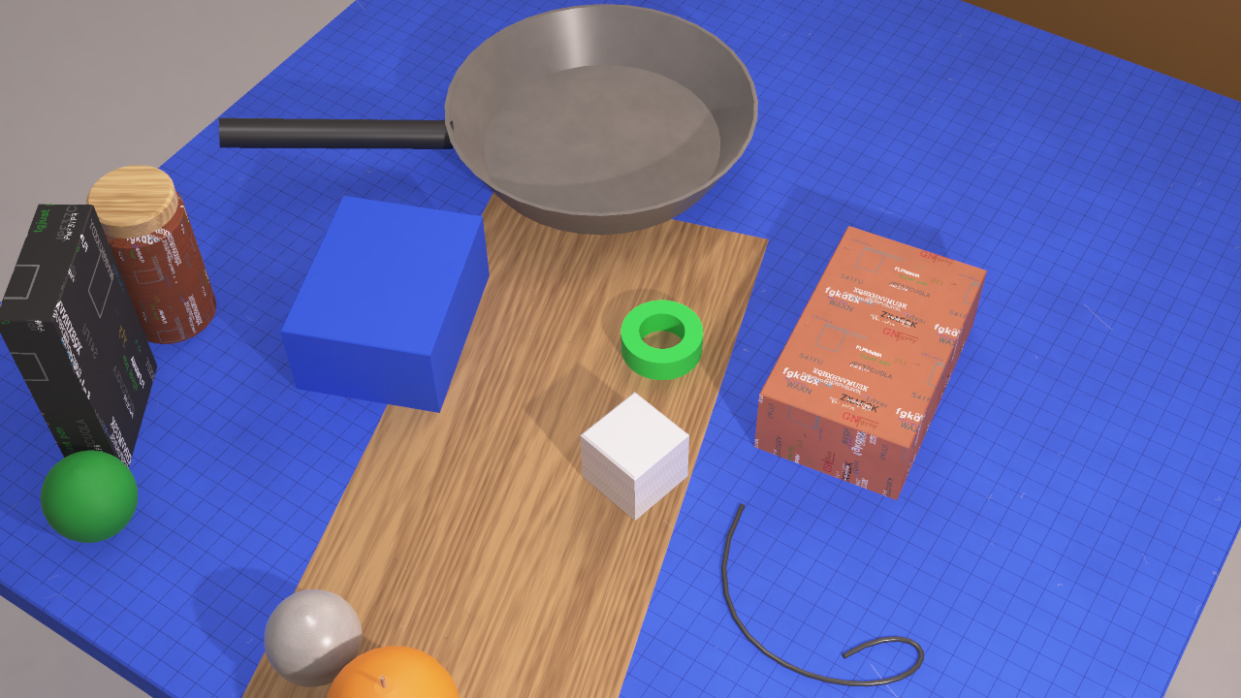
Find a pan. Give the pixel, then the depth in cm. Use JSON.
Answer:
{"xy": [572, 118], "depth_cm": 121.6}

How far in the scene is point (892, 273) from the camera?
1033 millimetres

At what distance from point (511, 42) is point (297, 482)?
42.2 centimetres

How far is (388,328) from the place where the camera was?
100.2cm

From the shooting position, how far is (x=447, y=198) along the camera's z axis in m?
1.17

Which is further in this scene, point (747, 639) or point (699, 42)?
point (699, 42)

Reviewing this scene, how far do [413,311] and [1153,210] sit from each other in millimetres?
563

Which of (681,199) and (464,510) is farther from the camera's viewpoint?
(681,199)

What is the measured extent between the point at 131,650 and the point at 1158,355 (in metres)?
0.71

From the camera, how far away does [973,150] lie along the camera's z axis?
46.98 inches

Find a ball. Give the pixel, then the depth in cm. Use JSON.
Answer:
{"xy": [89, 496], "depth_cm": 93.5}

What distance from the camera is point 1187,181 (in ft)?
3.83

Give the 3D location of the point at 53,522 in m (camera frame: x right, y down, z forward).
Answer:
(-0.351, 0.107, 0.942)

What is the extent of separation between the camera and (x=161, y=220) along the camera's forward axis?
0.99 metres

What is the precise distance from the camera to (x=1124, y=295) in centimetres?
109.7

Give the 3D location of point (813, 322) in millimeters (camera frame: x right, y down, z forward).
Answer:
(128, -18, 1007)

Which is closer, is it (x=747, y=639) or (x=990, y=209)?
(x=747, y=639)

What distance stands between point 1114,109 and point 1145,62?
0.202ft

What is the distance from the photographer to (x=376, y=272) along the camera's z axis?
1.03 m
